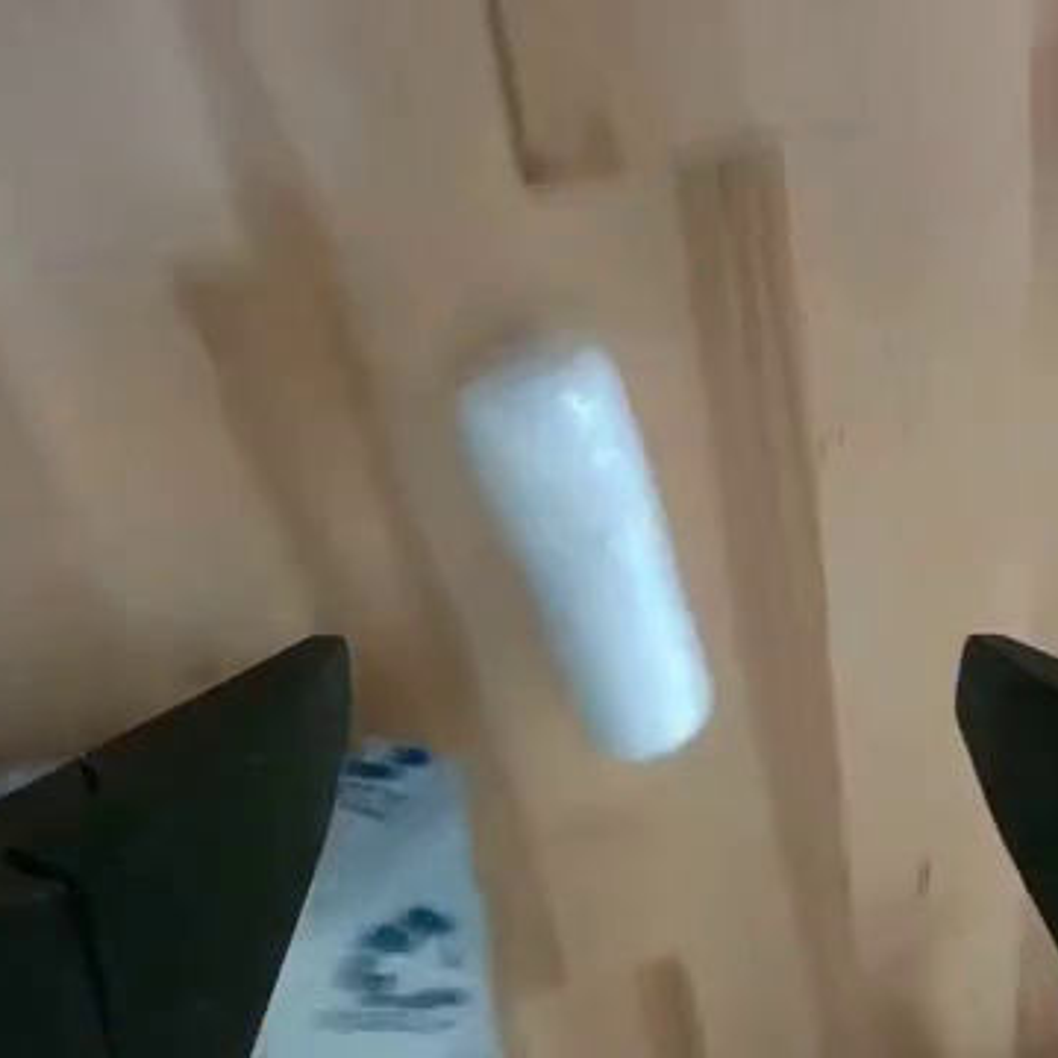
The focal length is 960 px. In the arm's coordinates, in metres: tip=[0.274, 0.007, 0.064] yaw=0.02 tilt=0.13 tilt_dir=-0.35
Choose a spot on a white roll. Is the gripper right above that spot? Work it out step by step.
White roll: pixel (589, 592)
Spot straight below the gripper: (616, 513)
Error right in the image ≈ -0.005 m
Error up in the image ≈ -0.015 m
Image right, in the arm's axes = (cos(yaw), sin(yaw)) = (cos(0.02), sin(0.02)) = (1.000, 0.020)
Image up, in the arm's axes = (-sin(yaw), cos(yaw)) = (-0.020, 1.000)
Move = error right × image right + error up × image up = -0.005 × (1.000, 0.020) + (-0.015) × (-0.020, 1.000) = (-0.005, -0.015) m
Goal = tip + move = (0.274, 0.007) + (-0.005, -0.015) = (0.269, -0.008) m
Length of the move = √((-0.005)² + (-0.015)²) = 0.016 m
Lined up (within 0.02 m)? 0.016 < 0.02, so yes
